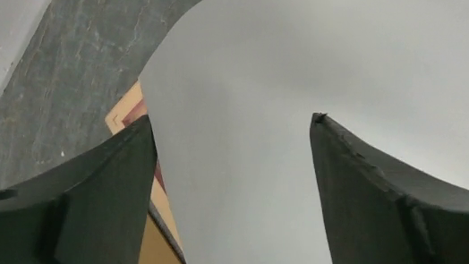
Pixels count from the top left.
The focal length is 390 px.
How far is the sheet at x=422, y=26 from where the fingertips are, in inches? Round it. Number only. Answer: 6
